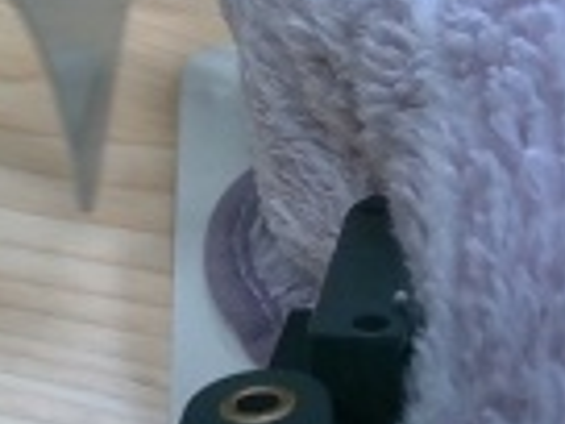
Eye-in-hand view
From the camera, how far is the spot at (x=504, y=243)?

Approx. 7.4 cm.

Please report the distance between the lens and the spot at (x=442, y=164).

Approx. 8.0 cm.

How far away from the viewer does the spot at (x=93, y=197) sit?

Approx. 19.0 cm.

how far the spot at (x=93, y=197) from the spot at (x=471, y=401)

Approx. 13.1 cm.

